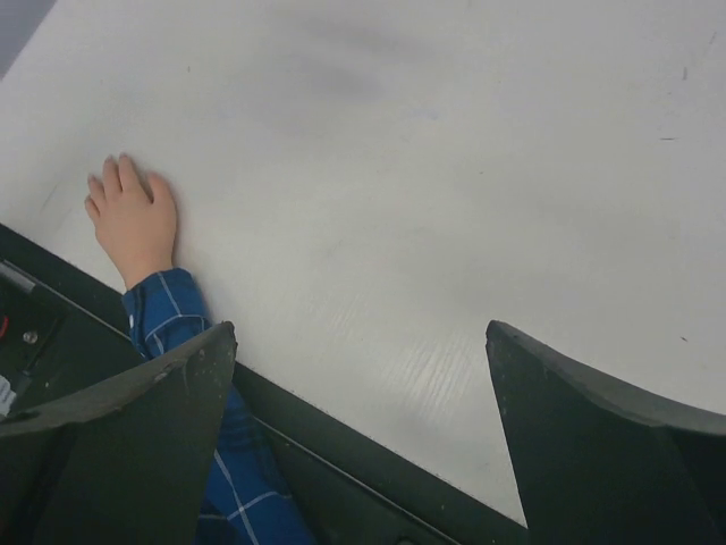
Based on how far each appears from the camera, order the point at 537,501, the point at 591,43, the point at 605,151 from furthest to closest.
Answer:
the point at 591,43 > the point at 605,151 > the point at 537,501

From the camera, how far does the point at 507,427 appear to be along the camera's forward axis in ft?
0.413

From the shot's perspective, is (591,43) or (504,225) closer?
(504,225)

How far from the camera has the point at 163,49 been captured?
0.559 meters

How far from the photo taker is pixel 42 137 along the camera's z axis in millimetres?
567

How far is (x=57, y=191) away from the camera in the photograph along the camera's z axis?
0.534 metres

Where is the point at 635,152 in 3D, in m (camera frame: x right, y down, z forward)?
(0.238, -0.110, 0.384)

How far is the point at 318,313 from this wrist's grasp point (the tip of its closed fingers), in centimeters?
26.5

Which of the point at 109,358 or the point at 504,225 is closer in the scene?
the point at 504,225

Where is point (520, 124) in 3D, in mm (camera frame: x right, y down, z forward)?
(147, -145, 416)

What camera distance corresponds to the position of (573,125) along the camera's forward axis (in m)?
0.404

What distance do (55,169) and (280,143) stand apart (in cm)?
30.5

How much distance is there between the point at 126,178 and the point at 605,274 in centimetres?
48.2

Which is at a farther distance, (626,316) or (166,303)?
(166,303)

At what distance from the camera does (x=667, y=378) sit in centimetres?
33.1

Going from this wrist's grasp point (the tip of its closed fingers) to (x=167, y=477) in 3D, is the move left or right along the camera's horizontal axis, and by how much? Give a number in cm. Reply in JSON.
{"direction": "left", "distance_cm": 4.3}

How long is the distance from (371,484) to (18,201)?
0.542 meters

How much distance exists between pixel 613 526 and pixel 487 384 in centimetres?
29.5

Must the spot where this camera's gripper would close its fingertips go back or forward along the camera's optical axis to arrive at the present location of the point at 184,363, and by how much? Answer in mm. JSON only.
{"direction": "back", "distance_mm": 42}

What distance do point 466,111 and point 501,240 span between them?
138 millimetres

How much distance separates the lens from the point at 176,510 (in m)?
0.103

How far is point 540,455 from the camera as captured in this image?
10.2 centimetres

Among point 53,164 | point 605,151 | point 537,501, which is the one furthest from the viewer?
point 53,164

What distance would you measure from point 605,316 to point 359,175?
0.836 ft

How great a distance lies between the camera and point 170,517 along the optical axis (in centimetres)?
10.0

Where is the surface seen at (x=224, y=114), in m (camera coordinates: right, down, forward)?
(-0.161, -0.188, 0.505)

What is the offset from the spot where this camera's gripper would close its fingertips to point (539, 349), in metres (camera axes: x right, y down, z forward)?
(0.046, 0.001, -0.037)
